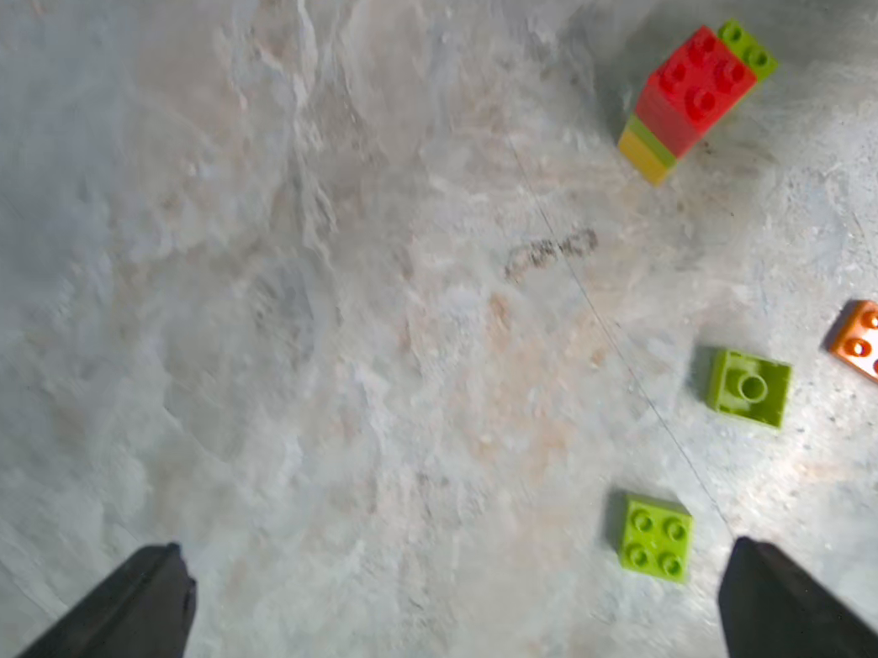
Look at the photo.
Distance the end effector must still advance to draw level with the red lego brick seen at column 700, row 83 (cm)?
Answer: 17.7 centimetres
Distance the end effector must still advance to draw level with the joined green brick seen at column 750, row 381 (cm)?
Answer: 17.5 centimetres
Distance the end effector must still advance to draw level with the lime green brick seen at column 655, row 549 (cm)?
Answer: 13.6 centimetres
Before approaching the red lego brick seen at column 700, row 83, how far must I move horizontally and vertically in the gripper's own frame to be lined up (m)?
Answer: 0.104 metres to the right and 0.039 metres up
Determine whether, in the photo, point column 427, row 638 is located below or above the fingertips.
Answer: below
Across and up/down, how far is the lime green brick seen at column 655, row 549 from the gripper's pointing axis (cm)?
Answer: 10.7 centimetres to the right and 17.7 centimetres down
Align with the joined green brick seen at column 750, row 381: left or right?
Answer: right
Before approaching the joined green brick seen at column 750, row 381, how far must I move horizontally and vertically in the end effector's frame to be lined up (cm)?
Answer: 15.8 centimetres to the right and 10.6 centimetres down
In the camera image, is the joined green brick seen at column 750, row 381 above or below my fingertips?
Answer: above
